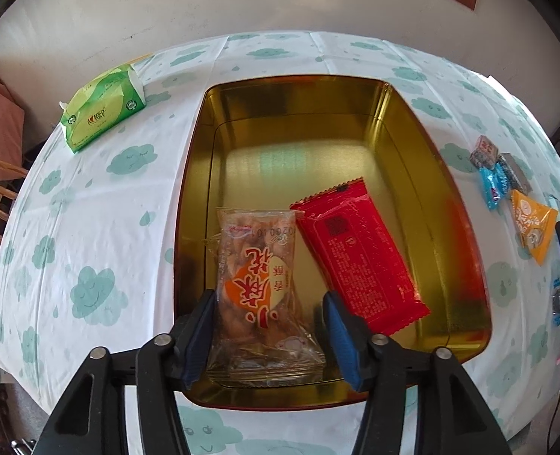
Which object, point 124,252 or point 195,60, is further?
point 195,60

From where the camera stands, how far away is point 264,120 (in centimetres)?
21.6

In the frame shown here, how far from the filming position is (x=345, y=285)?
13.5 centimetres

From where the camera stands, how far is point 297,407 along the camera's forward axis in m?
0.078

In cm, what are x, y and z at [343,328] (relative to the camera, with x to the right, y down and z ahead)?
(2.6, 4.1, 8.5)

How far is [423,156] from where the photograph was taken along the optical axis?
6.05 inches

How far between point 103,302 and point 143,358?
136mm

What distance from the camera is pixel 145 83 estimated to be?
29.2 cm

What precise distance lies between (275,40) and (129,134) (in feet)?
1.030

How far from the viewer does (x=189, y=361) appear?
6.6cm

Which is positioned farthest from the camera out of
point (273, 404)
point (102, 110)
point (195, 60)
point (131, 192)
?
point (195, 60)

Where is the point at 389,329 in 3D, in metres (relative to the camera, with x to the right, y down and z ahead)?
(0.069, 0.062, 0.122)

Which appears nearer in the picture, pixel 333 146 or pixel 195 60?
pixel 333 146

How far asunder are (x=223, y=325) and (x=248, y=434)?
0.090m

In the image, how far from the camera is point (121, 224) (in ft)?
0.576

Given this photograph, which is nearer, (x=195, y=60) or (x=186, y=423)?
(x=186, y=423)

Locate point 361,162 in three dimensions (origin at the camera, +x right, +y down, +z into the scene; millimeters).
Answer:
(73, -58, 192)

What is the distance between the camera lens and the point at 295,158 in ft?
0.640

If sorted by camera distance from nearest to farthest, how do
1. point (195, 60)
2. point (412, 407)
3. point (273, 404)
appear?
point (273, 404), point (412, 407), point (195, 60)

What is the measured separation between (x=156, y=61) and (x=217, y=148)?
0.362 m

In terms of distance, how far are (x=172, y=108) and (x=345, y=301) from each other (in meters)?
0.285

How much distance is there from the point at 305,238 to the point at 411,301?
0.086 m

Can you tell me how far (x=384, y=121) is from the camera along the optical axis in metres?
0.205
